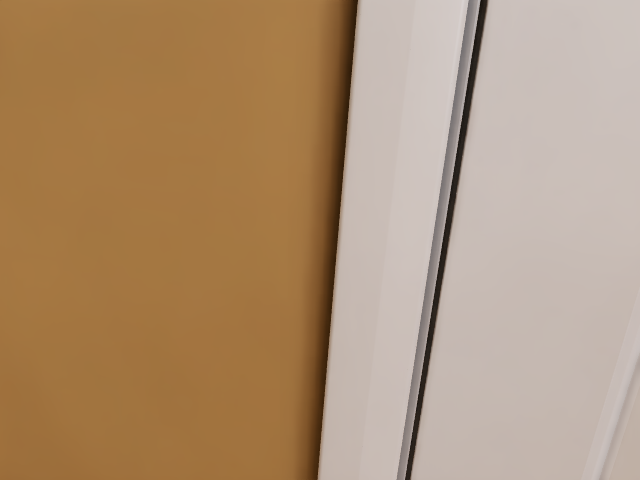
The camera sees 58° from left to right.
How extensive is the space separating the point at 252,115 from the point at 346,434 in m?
0.202

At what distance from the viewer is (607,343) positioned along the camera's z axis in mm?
327

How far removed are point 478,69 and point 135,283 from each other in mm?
239

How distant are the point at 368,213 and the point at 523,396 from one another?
0.495ft

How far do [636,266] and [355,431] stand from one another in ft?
0.615

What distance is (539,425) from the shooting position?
353 millimetres

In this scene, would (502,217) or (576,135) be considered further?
(502,217)

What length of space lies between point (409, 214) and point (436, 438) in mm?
157

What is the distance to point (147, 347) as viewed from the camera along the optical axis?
383 mm

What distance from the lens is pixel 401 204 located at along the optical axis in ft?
0.994

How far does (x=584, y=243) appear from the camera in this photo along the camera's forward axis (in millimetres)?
309

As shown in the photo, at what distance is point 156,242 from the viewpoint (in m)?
0.353

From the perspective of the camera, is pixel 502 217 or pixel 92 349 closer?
pixel 502 217

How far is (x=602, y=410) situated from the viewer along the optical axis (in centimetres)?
34.2

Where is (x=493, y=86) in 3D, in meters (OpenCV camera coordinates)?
(0.086, -0.076, 0.289)

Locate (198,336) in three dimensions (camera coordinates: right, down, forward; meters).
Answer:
(-0.078, 0.062, 0.372)

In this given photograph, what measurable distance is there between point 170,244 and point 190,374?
9.3 centimetres

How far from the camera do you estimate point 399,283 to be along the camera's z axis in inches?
12.61

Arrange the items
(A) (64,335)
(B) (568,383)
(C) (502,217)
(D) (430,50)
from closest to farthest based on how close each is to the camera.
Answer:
(D) (430,50)
(C) (502,217)
(B) (568,383)
(A) (64,335)

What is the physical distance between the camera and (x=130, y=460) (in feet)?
1.386

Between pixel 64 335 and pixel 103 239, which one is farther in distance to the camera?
pixel 64 335

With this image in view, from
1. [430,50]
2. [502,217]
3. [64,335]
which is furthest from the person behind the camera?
[64,335]

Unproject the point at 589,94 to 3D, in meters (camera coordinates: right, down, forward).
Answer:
(0.131, -0.071, 0.282)
